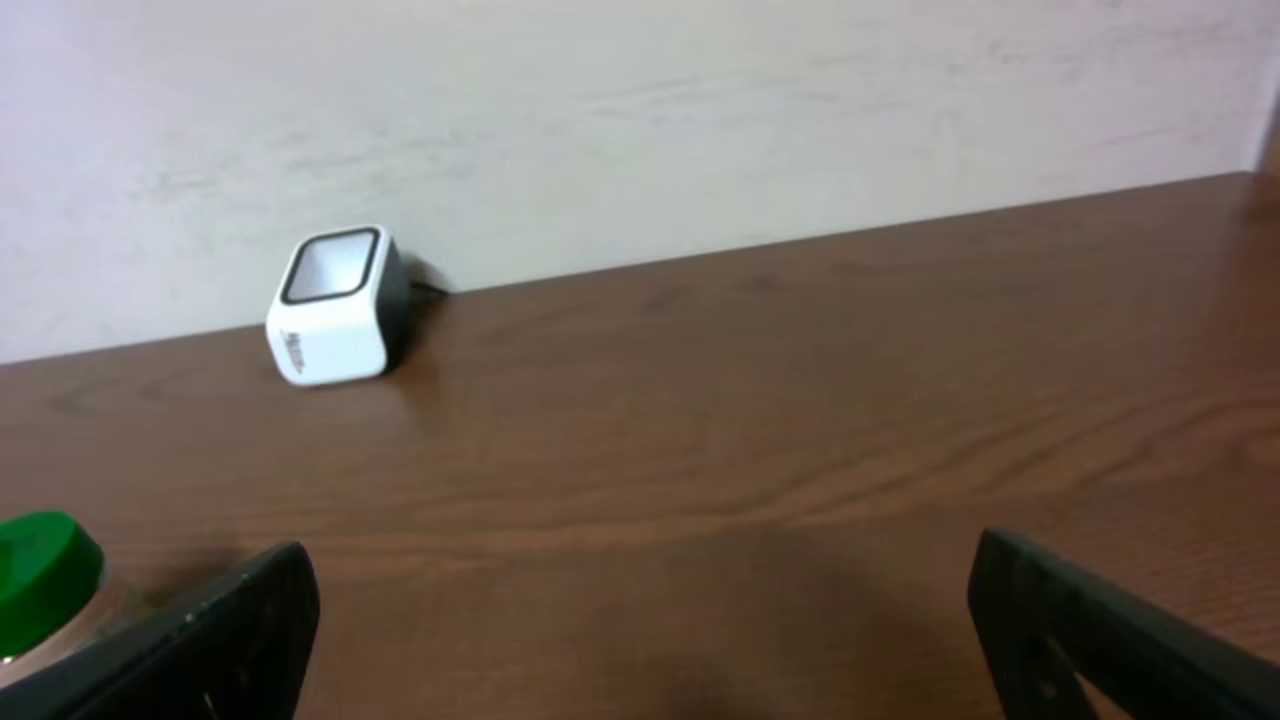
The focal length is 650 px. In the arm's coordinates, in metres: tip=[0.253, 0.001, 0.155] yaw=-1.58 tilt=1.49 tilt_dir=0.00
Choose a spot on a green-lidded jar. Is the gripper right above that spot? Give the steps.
Green-lidded jar: pixel (69, 603)
Spot straight below the gripper: below the picture
Offset right in the picture ≈ -0.233 m
Offset up in the picture ≈ 0.101 m
Picture right, in the arm's axes = (cos(yaw), sin(yaw)) = (cos(-1.58), sin(-1.58)) = (-0.009, -1.000)
Picture up, in the arm's axes = (-sin(yaw), cos(yaw)) = (1.000, -0.009)
Move = offset right × picture right + offset up × picture up = -0.233 × (-0.009, -1.000) + 0.101 × (1.000, -0.009) = (0.103, 0.232) m
New position = tip + move = (0.253, 0.001) + (0.103, 0.232) = (0.356, 0.233) m
Length of the move = √(0.103² + 0.232²) = 0.254 m
Lined up (within 0.02 m)? 0.254 ≥ 0.02, so no
